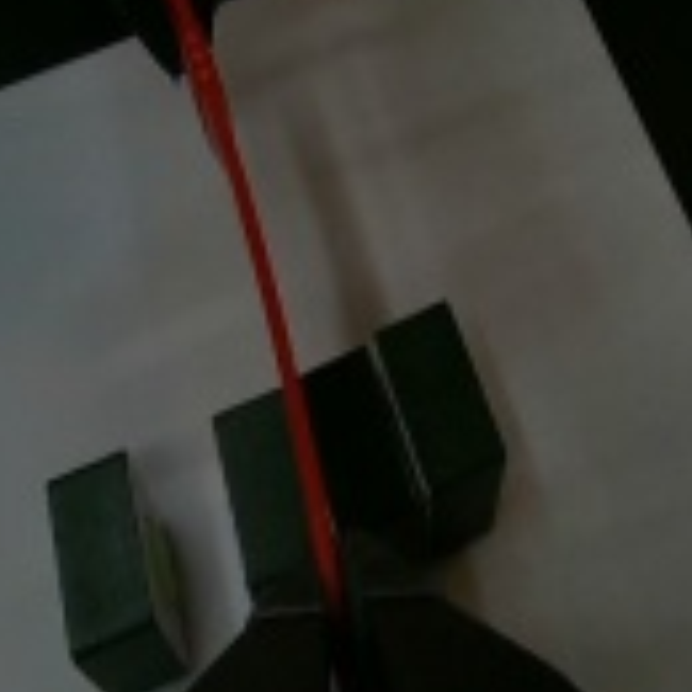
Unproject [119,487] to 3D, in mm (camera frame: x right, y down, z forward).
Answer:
(-49, 23, 176)

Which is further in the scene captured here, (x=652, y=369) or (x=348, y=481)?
(x=652, y=369)

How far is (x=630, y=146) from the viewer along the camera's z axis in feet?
0.784

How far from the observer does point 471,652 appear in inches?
3.73

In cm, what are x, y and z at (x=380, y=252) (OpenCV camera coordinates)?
(1.0, -1.9, 23.3)

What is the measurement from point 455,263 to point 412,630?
13.7cm

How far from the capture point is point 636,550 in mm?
192

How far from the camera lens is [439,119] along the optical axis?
0.250 m

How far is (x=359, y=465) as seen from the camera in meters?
0.176

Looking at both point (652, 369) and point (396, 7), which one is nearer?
point (652, 369)

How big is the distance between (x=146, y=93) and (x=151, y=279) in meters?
0.055

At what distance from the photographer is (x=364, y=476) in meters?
0.175

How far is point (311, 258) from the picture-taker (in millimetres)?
235

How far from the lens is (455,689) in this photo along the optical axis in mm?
88

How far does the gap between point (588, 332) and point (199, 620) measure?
0.372 feet

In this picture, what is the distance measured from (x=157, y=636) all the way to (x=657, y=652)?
11.1cm

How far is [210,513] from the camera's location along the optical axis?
206 millimetres

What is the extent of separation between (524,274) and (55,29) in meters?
0.173

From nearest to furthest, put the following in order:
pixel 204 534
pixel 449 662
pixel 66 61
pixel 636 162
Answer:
1. pixel 449 662
2. pixel 204 534
3. pixel 636 162
4. pixel 66 61

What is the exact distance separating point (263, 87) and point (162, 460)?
3.90 inches

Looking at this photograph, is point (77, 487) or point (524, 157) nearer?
point (77, 487)

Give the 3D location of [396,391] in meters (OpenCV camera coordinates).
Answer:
(0.011, 0.008, 0.181)

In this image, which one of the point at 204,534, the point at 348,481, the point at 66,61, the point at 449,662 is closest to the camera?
the point at 449,662
